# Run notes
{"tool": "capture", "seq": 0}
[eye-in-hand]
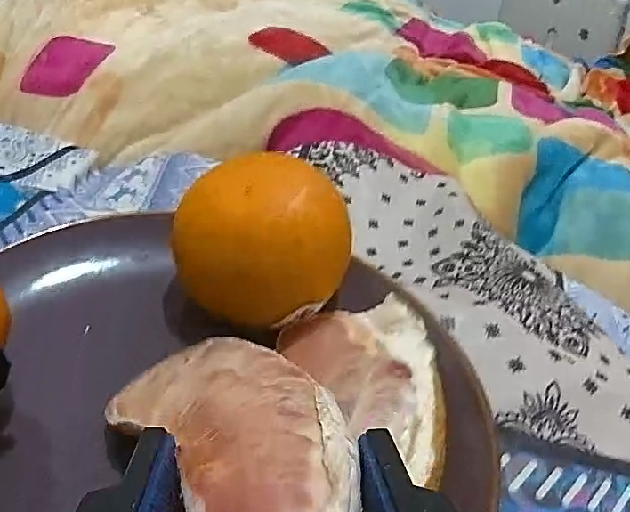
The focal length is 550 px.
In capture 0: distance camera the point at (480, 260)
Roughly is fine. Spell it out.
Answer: twenty-eight centimetres
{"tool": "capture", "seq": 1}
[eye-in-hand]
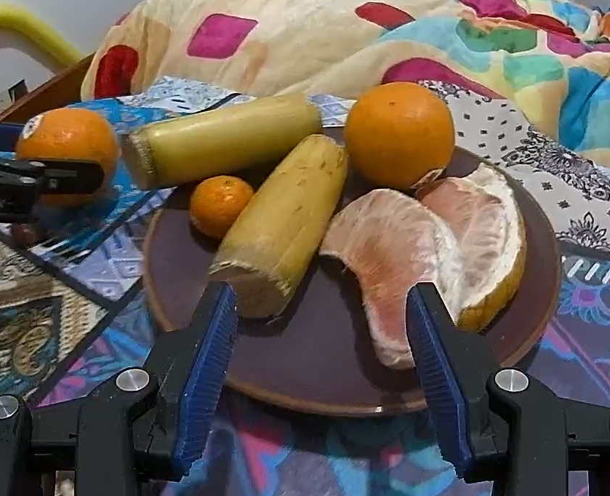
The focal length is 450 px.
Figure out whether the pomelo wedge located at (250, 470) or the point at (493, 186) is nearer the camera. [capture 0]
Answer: the pomelo wedge located at (250, 470)
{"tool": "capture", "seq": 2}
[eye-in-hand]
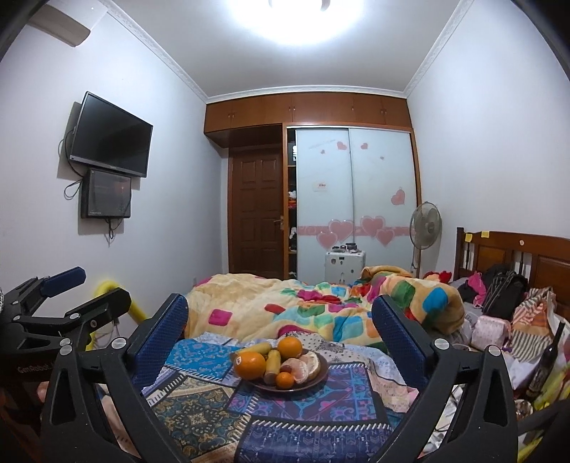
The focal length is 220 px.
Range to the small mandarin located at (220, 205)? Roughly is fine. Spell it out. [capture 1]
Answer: twenty-one centimetres
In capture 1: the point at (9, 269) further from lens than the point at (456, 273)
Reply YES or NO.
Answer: YES
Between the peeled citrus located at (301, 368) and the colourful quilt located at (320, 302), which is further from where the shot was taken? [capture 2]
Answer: the colourful quilt
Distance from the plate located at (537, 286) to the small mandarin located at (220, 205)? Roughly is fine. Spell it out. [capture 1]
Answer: fifteen centimetres
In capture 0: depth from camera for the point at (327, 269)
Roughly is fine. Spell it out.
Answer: eighteen centimetres
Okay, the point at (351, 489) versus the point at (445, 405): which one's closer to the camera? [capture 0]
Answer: the point at (351, 489)
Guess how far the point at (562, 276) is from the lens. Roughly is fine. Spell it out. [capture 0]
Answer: thirty-seven centimetres
